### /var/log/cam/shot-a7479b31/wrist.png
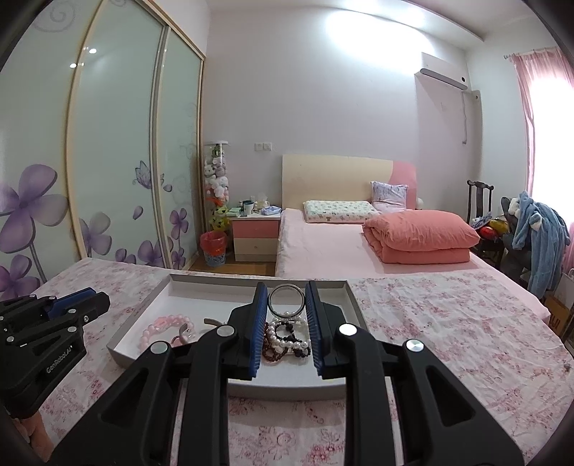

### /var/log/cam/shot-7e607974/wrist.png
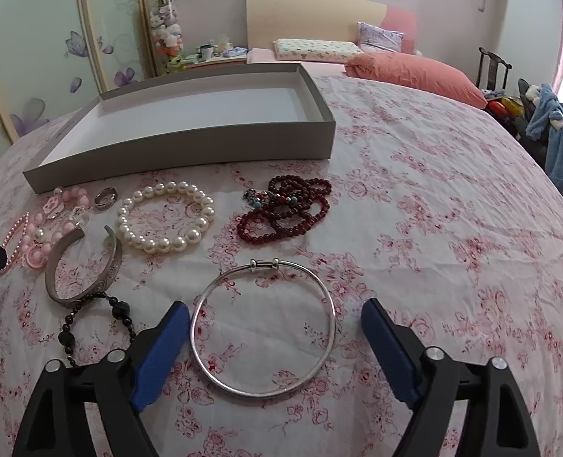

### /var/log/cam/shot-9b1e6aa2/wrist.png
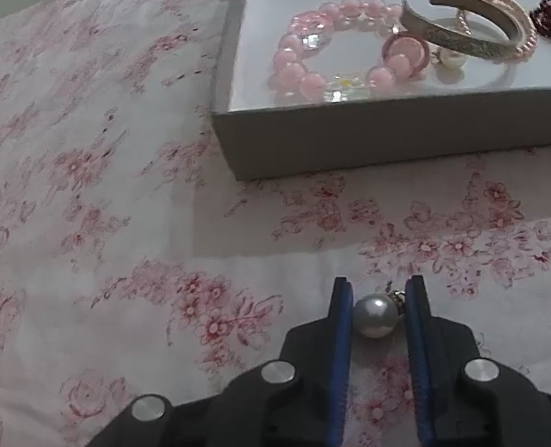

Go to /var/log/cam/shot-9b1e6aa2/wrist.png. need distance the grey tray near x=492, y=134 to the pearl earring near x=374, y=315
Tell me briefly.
roughly 0.08 m
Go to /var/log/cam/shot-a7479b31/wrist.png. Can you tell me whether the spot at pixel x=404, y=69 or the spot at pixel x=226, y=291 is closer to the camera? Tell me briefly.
The spot at pixel x=226, y=291 sits closer.
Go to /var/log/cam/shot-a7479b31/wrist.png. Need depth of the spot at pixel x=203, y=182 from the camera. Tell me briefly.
Estimated at 2.19 m.
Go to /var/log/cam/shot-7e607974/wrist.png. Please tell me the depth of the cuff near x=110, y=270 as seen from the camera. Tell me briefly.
The cuff near x=110, y=270 sits about 0.12 m away.
